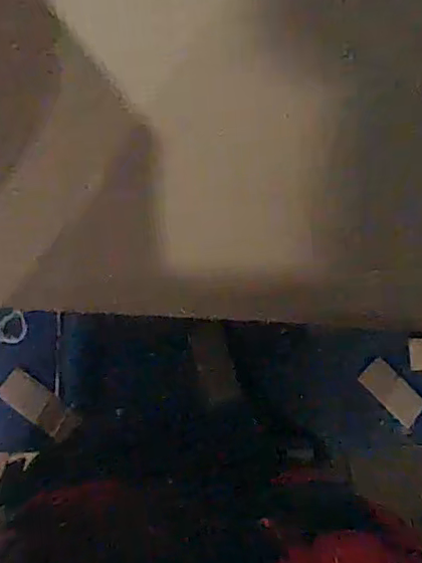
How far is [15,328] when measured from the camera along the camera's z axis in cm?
56.5

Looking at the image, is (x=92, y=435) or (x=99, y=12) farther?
(x=92, y=435)

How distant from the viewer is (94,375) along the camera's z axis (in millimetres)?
574

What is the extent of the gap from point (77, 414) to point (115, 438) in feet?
0.15

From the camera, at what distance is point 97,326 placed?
574 millimetres

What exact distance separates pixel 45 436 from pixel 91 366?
0.09 meters

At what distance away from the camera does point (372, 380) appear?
0.62 meters

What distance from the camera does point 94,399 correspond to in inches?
22.56

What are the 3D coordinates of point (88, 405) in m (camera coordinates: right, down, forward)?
(-0.126, 0.128, 0.572)

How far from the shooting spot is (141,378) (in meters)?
0.57

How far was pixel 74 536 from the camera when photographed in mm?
262

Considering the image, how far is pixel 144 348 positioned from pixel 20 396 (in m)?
0.14

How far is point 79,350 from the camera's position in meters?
0.57

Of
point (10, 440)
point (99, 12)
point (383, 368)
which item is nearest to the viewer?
point (99, 12)

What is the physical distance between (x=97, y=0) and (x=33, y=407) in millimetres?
372

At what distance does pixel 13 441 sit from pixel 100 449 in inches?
3.56

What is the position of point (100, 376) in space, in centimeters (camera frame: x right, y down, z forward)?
(-11.3, 9.8, 57.4)

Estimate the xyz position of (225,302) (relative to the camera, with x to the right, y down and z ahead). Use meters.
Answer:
(0.014, 0.023, 0.595)

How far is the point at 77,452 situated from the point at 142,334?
0.455 feet

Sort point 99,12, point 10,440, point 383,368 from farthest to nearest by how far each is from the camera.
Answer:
point 383,368
point 10,440
point 99,12

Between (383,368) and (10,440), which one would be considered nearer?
(10,440)

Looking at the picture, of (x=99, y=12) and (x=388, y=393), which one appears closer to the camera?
(x=99, y=12)

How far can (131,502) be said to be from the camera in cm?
55.3
